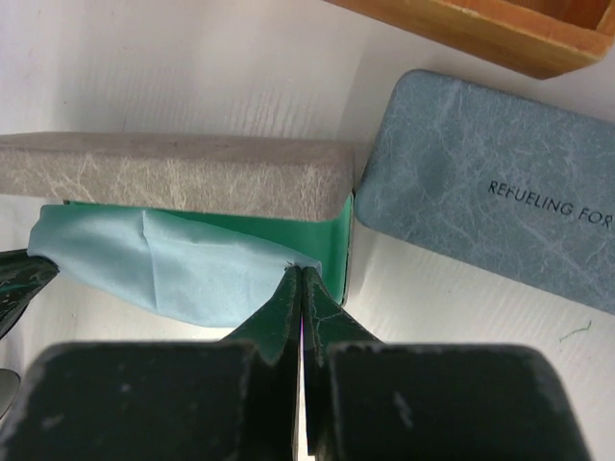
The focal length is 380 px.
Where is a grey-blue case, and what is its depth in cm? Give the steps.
Pixel: (494, 180)
Edges: (480, 267), (537, 103)
Size in pixels = sqrt((537 - 480)**2 + (267 - 103)**2) = 174 px
Physical size ~ 6.5 cm
Depth = focal length * physical size / size in pixels = 380 * 6.5 / 174 = 14.2 cm
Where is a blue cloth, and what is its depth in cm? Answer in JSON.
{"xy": [204, 274], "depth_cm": 17.8}
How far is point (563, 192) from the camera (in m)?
0.138
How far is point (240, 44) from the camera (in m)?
0.183
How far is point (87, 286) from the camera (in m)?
0.241
